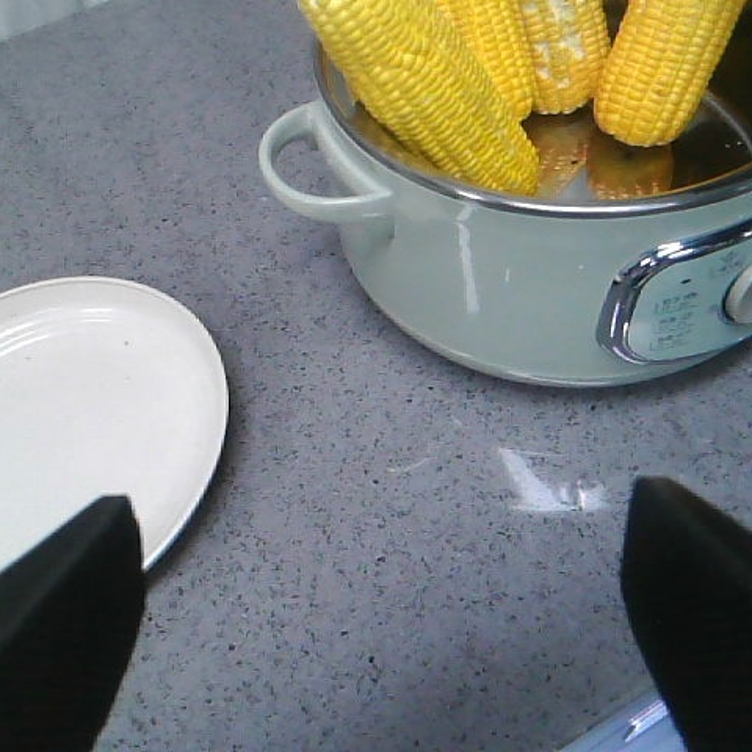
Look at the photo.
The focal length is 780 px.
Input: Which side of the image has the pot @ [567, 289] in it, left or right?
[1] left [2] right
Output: 2
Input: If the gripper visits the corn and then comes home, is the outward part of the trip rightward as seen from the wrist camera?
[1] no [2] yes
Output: 2
